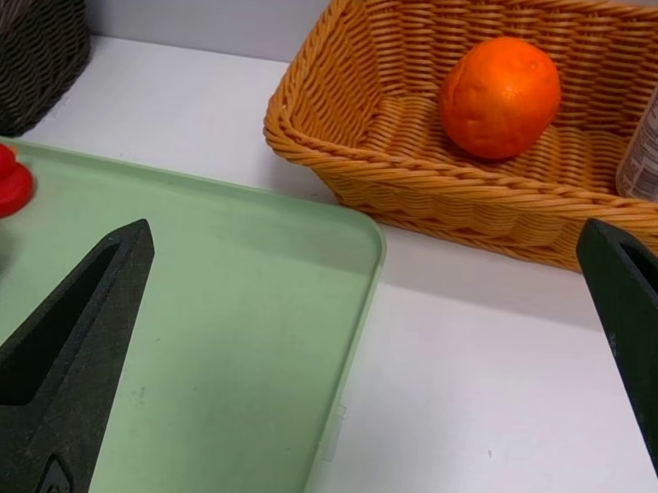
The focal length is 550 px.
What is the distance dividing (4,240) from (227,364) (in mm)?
192

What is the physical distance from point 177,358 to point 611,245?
0.262 m

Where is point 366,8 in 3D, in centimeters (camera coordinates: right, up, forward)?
(2.7, 17.4, 40.8)

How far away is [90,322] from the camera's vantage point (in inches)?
3.33

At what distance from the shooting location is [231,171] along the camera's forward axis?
41.2cm

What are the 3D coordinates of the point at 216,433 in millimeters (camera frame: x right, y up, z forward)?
(-60, -99, 287)

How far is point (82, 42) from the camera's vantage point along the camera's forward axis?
0.487 metres

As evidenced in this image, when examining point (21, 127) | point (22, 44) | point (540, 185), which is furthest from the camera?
point (21, 127)

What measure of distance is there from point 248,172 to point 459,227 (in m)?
0.161

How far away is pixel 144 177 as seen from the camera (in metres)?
0.403

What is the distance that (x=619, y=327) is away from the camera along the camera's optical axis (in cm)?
10.0

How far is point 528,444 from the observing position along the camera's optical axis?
0.280 metres

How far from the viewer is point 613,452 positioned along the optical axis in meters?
0.277

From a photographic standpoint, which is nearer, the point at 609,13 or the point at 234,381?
the point at 234,381

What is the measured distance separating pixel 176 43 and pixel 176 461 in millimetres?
391

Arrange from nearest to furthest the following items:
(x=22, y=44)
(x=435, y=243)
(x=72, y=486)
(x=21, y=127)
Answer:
1. (x=72, y=486)
2. (x=435, y=243)
3. (x=22, y=44)
4. (x=21, y=127)

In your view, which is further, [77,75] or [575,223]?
[77,75]

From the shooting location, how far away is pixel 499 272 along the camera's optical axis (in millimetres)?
347

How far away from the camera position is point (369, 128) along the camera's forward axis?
0.418 m

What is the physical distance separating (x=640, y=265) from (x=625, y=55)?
13.49 inches

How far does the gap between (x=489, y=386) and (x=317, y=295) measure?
111 mm

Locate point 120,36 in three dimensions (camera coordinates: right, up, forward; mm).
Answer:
(-202, 204, 533)

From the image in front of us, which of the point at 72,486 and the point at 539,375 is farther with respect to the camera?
the point at 539,375
